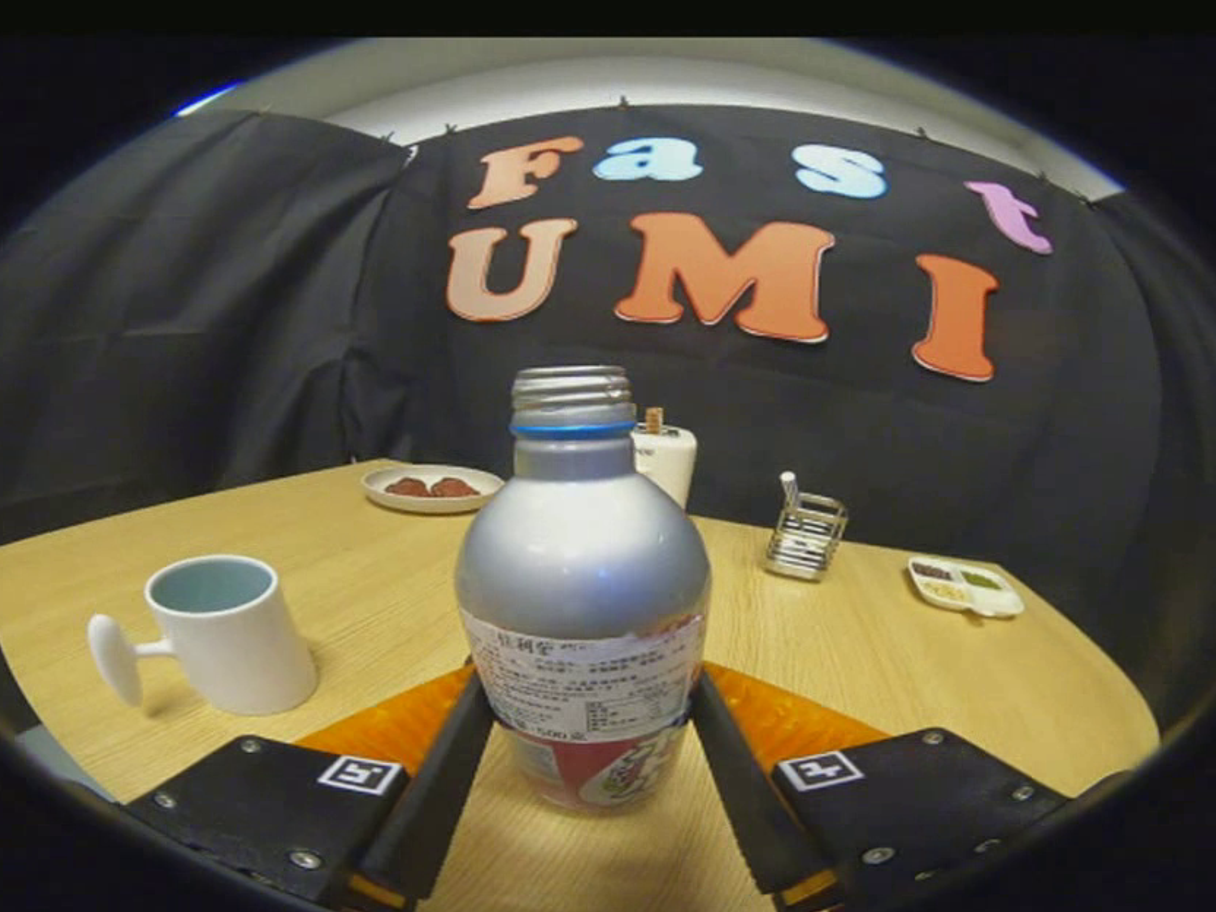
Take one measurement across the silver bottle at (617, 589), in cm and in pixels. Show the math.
Actual size ≈ 5.9 cm
Endpoints: (456, 589), (709, 589)
Size in the image = 709 - 456 = 253 px
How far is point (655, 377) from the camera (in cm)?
75.3
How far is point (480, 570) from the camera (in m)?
0.104
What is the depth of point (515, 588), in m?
0.099
